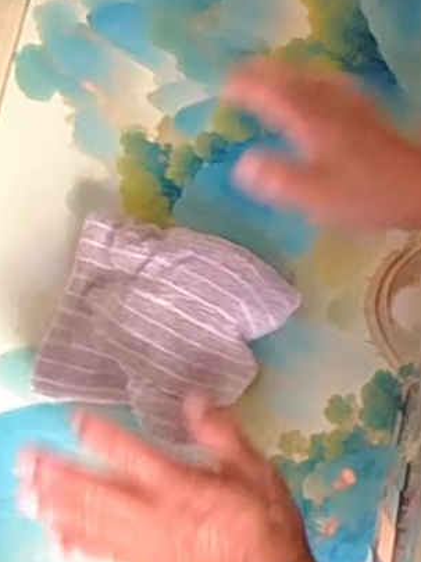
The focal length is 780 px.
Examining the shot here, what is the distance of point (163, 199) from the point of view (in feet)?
1.856

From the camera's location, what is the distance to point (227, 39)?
23.22 inches

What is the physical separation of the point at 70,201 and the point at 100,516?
0.236m

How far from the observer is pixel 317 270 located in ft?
1.780

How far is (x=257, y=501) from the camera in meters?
0.418

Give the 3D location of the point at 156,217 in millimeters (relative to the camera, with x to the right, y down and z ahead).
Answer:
(-38, -45, 562)

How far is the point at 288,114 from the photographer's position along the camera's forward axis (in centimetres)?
45.2

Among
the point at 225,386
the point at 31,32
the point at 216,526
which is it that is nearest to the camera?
the point at 216,526

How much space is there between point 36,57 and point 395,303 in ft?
1.068

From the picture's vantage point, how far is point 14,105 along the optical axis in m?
0.599

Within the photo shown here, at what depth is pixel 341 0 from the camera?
588 mm

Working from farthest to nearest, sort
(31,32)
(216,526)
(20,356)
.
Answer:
1. (31,32)
2. (20,356)
3. (216,526)

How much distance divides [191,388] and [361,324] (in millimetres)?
129

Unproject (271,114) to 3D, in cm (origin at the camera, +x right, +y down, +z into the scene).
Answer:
(3.6, -9.8, 45.7)

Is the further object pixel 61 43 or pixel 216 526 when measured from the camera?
pixel 61 43

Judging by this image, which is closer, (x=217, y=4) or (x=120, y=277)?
(x=120, y=277)

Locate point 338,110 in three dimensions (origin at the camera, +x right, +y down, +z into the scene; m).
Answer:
(0.074, -0.098, 0.446)

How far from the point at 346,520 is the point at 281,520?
0.109m

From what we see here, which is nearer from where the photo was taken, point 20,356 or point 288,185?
point 288,185

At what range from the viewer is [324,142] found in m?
0.436

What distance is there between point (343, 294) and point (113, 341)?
160 mm

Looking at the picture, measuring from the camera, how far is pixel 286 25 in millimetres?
590

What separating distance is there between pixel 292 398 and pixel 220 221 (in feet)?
0.447
